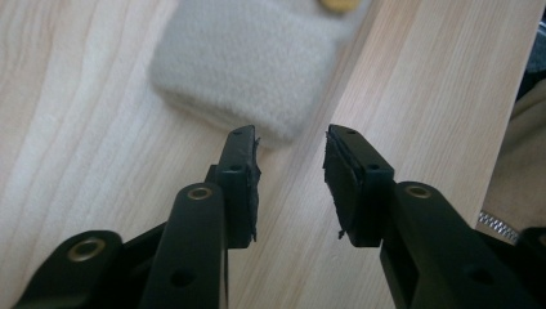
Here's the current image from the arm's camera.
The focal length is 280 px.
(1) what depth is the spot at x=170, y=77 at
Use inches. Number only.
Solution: 5.5
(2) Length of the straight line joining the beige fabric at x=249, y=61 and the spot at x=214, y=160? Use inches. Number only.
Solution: 2.1
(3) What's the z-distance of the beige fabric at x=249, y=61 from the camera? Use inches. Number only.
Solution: 5.4
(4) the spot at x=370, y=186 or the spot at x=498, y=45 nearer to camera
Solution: spot at x=370, y=186
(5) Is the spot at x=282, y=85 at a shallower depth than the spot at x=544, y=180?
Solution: yep
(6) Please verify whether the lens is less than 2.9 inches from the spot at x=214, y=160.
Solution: nope
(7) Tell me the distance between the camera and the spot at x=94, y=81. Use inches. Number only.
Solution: 5.7
